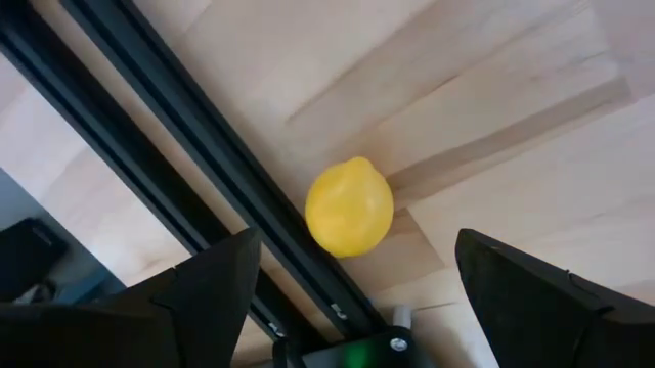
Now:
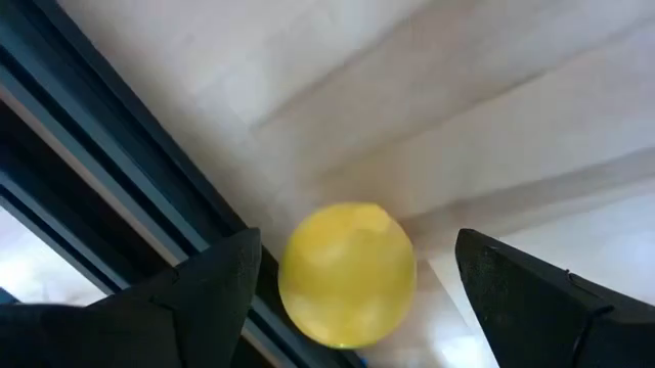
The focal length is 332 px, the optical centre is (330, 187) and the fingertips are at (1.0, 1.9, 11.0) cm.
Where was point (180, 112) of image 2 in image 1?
[241, 113]
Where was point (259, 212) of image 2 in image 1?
[291, 178]
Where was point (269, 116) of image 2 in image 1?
[297, 111]
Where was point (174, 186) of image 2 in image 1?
[237, 161]
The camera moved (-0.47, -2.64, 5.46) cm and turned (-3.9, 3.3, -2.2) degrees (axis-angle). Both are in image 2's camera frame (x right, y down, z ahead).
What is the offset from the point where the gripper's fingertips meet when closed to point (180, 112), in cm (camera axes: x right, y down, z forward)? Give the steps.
Match in image 1: (241, 113)
Lens distortion: small
Corrected for the turn = (241, 113) rotated by (3.9, -3.3, 2.2) degrees = (222, 83)
Shift in x = 222 − 180 = 42 px
Pixels from centre = 222 − 330 = -108 px
Depth = (focal length × move right − pixels from centre × move ahead) / shift = (332 × (-0.47) − (-108) × 5.46) / 42 = (-156.04 − (-589.68)) / 42 = 433.64 / 42 = 10.3 cm
Right of the camera = (x − centre x) × depth / focal length = (180 − 330) × 10.3 / 332 = -4.7 cm
Down from the camera = (y − centre y) × depth / focal length = (112 − 187) × 10.3 / 332 = -2.3 cm
From the fingertips = (right, down, depth) − fingertips = (-4.7, -2.3, 10.3) − (1.0, 1.9, 11.0) = (-5.7, -4.2, -0.7) cm
Between the fingers? no
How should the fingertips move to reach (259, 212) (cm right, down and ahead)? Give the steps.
Match in image 1: (291, 178)
Lens distortion: small
Corrected for the turn = (291, 178) rotated by (3.9, -3.3, 2.2) degrees = (272, 153)
Shift in y = 153 − 212 = -59 px
Pixels from centre = 153 − 187 = -34 px
Depth = (focal length × move down − pixels from centre × move ahead) / shift = (332 × (-2.64) − (-34) × 5.46) / (-59) = (-876.48 − (-185.64)) / (-59) = -690.84 / (-59) = 11.7 cm
Right of the camera = (x − centre x) × depth / focal length = (259 − 330) × 11.7 / 332 = -2.5 cm
Down from the camera = (y − centre y) × depth / focal length = (212 − 187) × 11.7 / 332 = 0.9 cm
From the fingertips = (right, down, depth) − fingertips = (-2.5, 0.9, 11.7) − (1.0, 1.9, 11.0) = (-3.5, -1.0, 0.7) cm
Between the fingers? maybe
